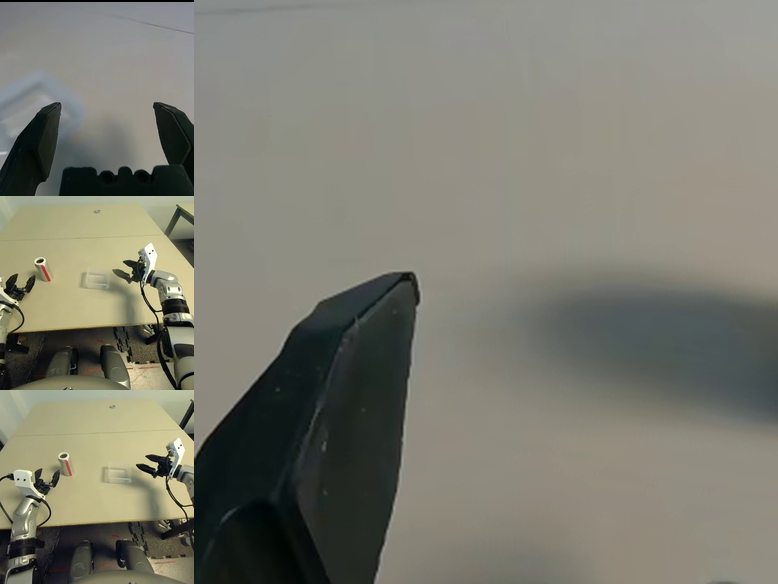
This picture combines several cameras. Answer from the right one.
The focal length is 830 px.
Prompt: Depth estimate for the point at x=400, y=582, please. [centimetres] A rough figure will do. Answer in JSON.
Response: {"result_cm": 19}

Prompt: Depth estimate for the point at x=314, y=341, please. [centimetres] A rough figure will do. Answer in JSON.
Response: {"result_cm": 10}

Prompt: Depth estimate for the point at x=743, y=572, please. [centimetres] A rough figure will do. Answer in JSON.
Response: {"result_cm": 18}

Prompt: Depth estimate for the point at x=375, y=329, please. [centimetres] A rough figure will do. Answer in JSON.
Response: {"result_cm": 11}

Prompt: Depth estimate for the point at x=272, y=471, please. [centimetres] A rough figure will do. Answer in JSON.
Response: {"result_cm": 8}

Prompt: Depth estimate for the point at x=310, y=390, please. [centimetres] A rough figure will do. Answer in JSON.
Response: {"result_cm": 9}

